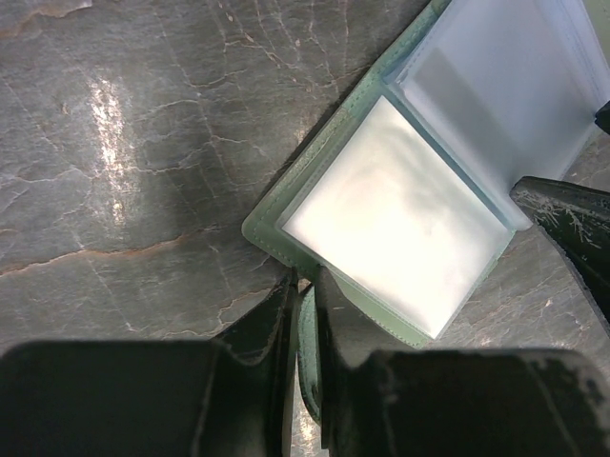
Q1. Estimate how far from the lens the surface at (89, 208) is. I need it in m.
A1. 0.12

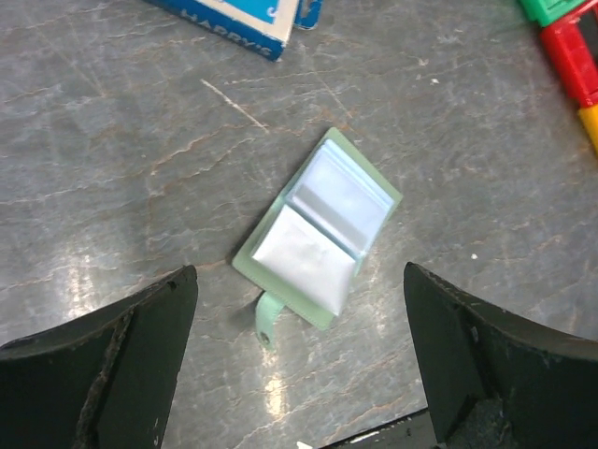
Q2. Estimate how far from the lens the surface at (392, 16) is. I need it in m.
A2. 0.38

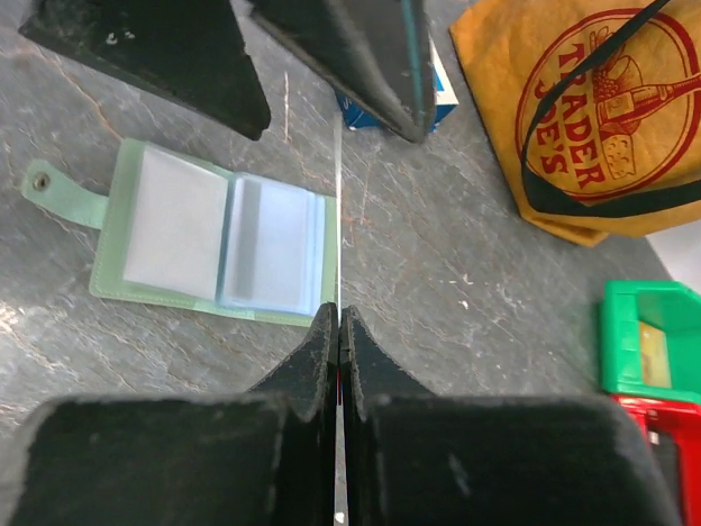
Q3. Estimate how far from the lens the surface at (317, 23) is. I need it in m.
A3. 0.08

